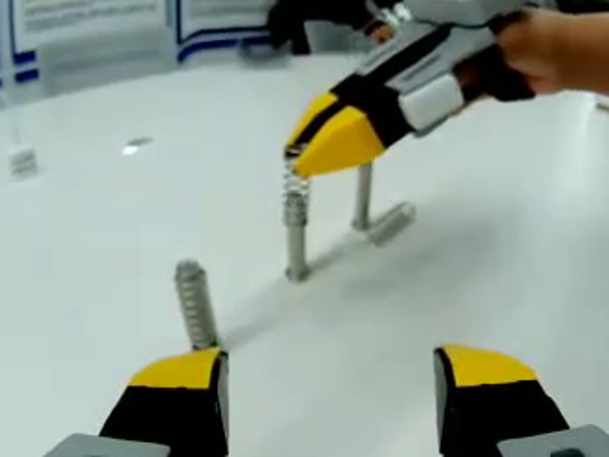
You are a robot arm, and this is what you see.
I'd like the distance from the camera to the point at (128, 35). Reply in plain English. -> Looks like 36.7 inches.
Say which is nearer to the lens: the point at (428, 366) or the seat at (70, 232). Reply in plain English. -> This photo doesn't show any seat.
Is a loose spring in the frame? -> Yes.
